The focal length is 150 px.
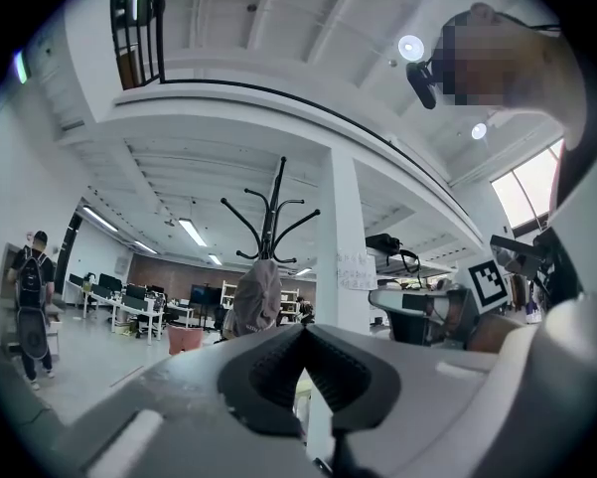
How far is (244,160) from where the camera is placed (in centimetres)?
148.1

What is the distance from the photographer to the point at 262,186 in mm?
1835

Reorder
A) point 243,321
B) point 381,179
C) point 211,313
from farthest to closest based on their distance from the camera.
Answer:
point 211,313 → point 381,179 → point 243,321

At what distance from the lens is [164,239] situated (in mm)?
3442

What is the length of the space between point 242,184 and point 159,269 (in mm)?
4461

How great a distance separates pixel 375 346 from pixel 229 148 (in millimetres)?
1774

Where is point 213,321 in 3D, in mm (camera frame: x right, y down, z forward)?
(-2680, 2564, 3941)

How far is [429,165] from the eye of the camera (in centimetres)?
342.0

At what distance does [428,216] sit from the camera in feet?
5.587

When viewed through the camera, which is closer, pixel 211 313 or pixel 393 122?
pixel 393 122

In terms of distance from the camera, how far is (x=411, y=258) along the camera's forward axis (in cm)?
112.0

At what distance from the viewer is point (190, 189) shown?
6.029 feet

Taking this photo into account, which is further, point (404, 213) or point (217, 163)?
point (404, 213)

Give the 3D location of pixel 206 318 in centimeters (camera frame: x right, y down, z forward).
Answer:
(-287.7, 245.1, 387.6)

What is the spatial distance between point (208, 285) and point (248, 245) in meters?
2.097

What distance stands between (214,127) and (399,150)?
2.719m

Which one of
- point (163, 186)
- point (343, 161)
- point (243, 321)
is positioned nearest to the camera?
point (243, 321)

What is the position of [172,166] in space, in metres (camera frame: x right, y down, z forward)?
(-1.560, -0.917, 1.445)

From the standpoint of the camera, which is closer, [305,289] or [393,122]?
[393,122]

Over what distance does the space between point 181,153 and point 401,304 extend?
83.62 inches

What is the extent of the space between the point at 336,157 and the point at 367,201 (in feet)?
3.766

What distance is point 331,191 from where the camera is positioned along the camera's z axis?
955mm

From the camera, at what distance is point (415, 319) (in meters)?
0.154
